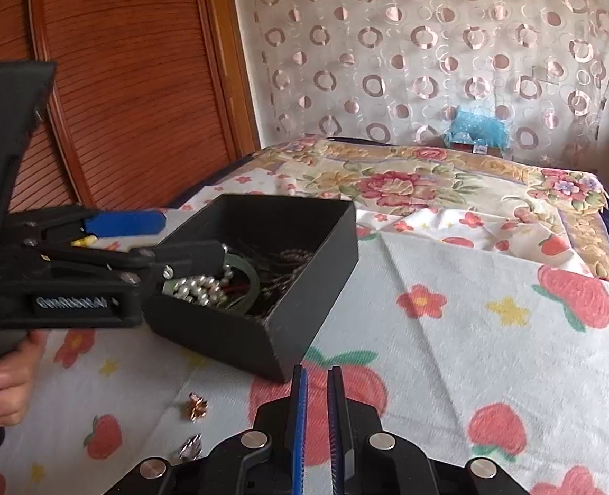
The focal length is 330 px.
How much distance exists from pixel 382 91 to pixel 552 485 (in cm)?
206.7

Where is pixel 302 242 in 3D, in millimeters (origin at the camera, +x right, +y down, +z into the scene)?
(-2, -4, 269)

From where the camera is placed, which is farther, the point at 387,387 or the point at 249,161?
the point at 249,161

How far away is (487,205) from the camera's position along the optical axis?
867 mm

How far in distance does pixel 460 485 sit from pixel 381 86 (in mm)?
2085

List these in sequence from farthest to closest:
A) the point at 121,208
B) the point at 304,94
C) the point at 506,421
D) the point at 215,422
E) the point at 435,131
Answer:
the point at 304,94, the point at 435,131, the point at 121,208, the point at 215,422, the point at 506,421

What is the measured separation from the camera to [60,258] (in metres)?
0.109

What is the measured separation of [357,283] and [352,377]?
84mm

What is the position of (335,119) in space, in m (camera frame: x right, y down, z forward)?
(0.200, -0.862, 2.055)

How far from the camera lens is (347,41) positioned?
1.718 m

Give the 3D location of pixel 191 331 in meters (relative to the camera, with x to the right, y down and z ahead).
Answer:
(-0.071, 0.050, 0.190)

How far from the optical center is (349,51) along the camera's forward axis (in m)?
1.746

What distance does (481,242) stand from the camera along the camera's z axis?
0.710 meters

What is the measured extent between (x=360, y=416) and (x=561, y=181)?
1299 mm

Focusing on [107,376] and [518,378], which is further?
[107,376]

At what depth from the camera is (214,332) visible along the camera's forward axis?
0.176 meters

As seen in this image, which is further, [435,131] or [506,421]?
[435,131]

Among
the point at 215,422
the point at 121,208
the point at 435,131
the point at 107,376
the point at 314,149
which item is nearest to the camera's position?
the point at 215,422

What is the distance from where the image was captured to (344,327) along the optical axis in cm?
21.1

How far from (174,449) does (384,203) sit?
88.4 centimetres

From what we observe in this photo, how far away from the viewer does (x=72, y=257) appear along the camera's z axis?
11.1cm

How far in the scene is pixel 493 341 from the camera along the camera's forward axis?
17.7cm

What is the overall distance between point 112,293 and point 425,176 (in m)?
1.129
